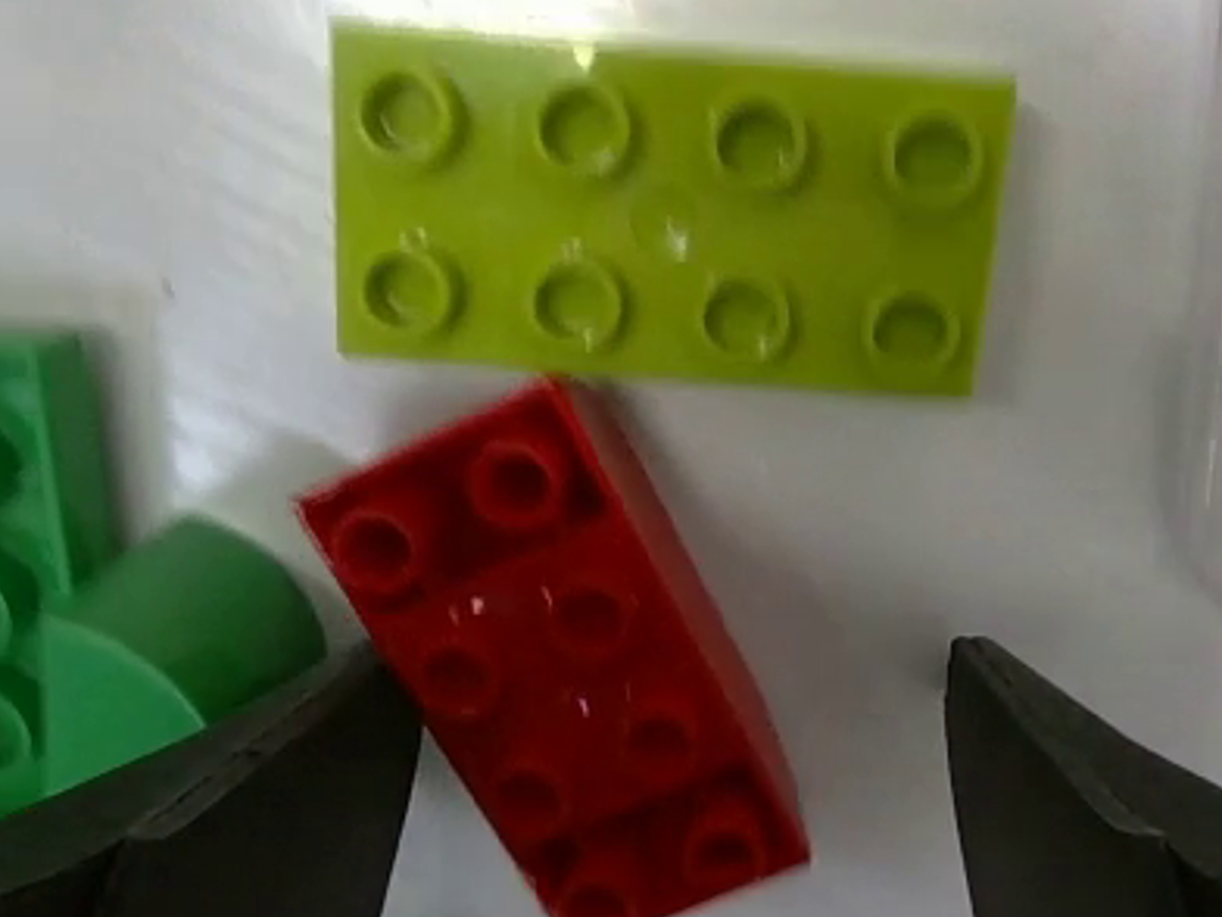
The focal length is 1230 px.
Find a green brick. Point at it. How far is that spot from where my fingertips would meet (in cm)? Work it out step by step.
Where the fingertips would meet: at (677, 663), depth ≈ 14.9 cm
Green brick: at (556, 204), depth ≈ 11.6 cm
Ahead = object depth − fingertip depth = 11.6 − 14.9 = -3.3 cm
Right of the fingertips ≈ -1.0 cm
Down from the fingertips ≈ -4.8 cm
Distance = √(ahead² + right² + down²) = √((-3.3)² + (-1.0)² + (-4.8)²) = 5.9 cm
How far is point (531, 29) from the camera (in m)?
0.128
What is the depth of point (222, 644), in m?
0.131
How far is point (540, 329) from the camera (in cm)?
11.7
